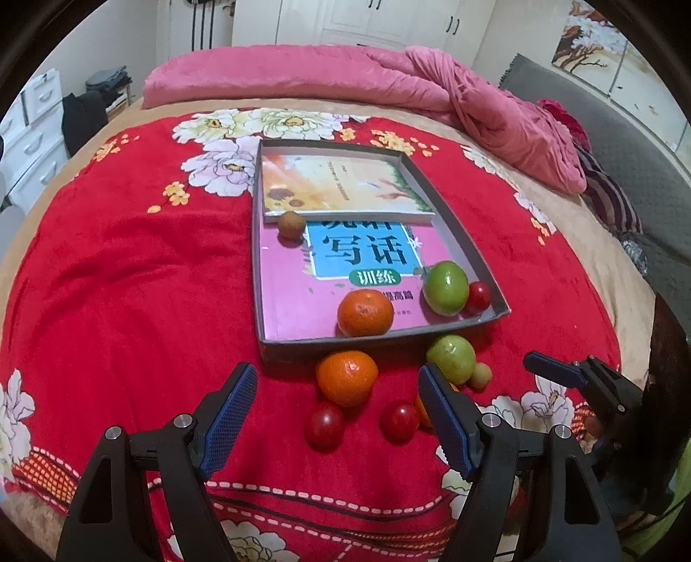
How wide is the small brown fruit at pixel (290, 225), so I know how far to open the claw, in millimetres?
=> It's about 26 millimetres across.
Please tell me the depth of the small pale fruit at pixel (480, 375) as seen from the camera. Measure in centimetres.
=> About 20.2 centimetres.
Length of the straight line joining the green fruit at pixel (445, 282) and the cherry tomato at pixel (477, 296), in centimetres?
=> Best guess: 4.0 centimetres.
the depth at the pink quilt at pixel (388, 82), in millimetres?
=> I'd estimate 562 millimetres.
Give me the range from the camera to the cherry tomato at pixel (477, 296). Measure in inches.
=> 8.8 inches.
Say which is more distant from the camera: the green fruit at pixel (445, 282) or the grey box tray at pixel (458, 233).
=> The grey box tray.
